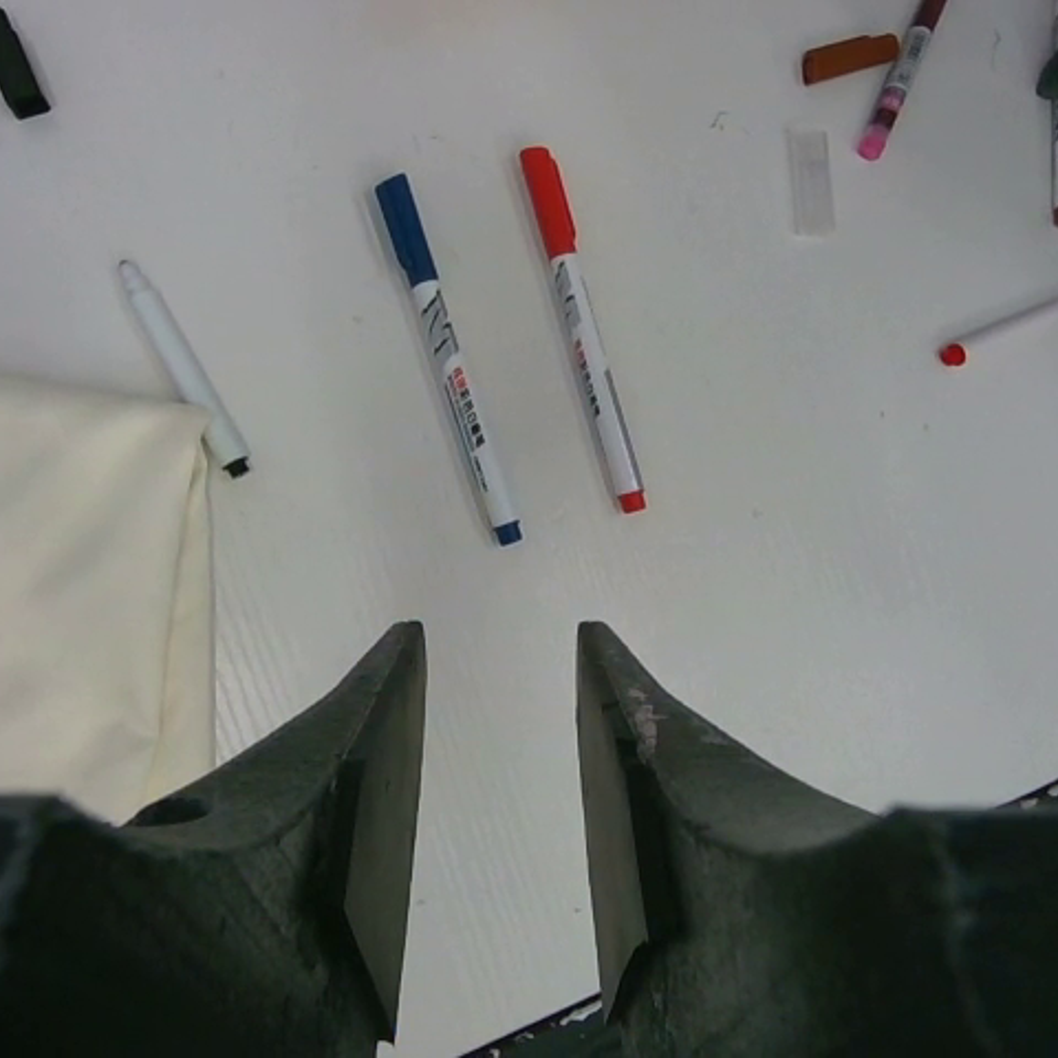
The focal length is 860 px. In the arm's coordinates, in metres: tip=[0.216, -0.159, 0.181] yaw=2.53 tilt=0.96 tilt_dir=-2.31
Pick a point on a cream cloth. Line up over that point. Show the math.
Cream cloth: at (5, 600)
Where the gripper would land: (421, 614)
Offset right in the picture: about -0.134 m
Offset up in the picture: about 0.007 m
Picture right, in the arm's axes = (cos(yaw), sin(yaw)) = (cos(2.53), sin(2.53)) = (-0.819, 0.574)
Picture up, in the arm's axes = (-sin(yaw), cos(yaw)) = (-0.574, -0.819)
Move = offset right * picture right + offset up * picture up = -0.134 * (-0.819, 0.574) + 0.007 * (-0.574, -0.819) = (0.106, -0.083) m
Target = tip + move = (0.216, -0.159) + (0.106, -0.083) = (0.322, -0.242) m
Length of the move = sqrt(0.106^2 + (-0.083)^2) = 0.135 m
Already lined up (within 0.02 m)? 0.135 >= 0.02, so no
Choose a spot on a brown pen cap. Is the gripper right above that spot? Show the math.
Brown pen cap: at (847, 56)
Where the gripper would land: (421, 614)
Offset right in the picture: about 0.172 m
Offset up in the picture: about 0.222 m
Picture right, in the arm's axes = (cos(yaw), sin(yaw)) = (cos(2.53), sin(2.53)) = (-0.819, 0.574)
Picture up, in the arm's axes = (-sin(yaw), cos(yaw)) = (-0.574, -0.819)
Move = offset right * picture right + offset up * picture up = 0.172 * (-0.819, 0.574) + 0.222 * (-0.574, -0.819) = (-0.268, -0.083) m
Target = tip + move = (0.216, -0.159) + (-0.268, -0.083) = (-0.052, -0.242) m
Length of the move = sqrt((-0.268)^2 + (-0.083)^2) = 0.281 m
Lined up (within 0.02 m)? 0.281 >= 0.02, so no
